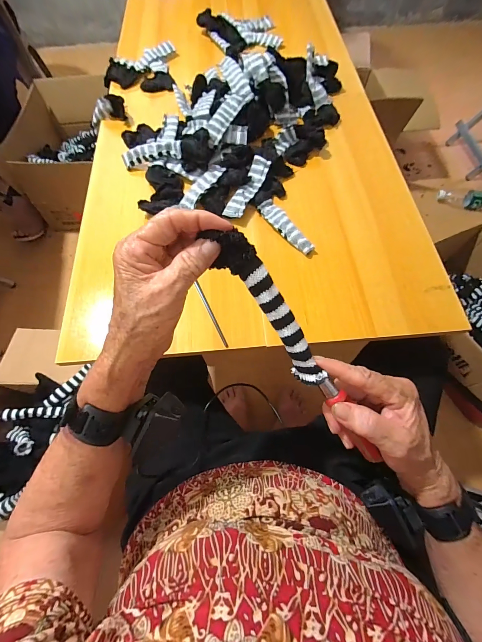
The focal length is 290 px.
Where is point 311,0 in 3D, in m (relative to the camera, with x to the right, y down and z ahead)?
(0.204, -0.931, 0.852)

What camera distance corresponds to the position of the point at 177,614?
0.202 m

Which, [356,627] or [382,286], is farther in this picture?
[382,286]

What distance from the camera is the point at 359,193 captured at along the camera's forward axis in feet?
1.773

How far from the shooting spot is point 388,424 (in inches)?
9.62

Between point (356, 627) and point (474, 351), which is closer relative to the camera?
point (356, 627)

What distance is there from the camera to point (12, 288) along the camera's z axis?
1068 millimetres

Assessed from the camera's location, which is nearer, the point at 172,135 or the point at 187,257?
the point at 187,257

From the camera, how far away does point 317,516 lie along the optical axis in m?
0.301

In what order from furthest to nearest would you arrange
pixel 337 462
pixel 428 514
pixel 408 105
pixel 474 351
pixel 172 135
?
1. pixel 408 105
2. pixel 474 351
3. pixel 172 135
4. pixel 337 462
5. pixel 428 514

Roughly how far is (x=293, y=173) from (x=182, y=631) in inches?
24.77

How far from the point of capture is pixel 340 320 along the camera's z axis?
1.414ft

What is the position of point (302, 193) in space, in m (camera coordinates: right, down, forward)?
(0.114, -0.236, 0.544)

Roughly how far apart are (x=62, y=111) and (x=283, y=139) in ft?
3.962

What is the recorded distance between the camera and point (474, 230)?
900 millimetres

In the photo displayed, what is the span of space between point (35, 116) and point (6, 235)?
0.469 metres

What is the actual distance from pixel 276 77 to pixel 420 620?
2.661 ft

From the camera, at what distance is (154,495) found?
40.4 centimetres

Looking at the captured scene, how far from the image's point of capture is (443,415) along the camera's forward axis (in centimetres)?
86.6

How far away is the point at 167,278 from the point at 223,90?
574mm

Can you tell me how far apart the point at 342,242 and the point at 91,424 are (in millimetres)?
441

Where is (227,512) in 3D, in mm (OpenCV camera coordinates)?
(-14, 199, 303)

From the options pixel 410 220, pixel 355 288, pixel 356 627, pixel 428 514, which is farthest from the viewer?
pixel 410 220
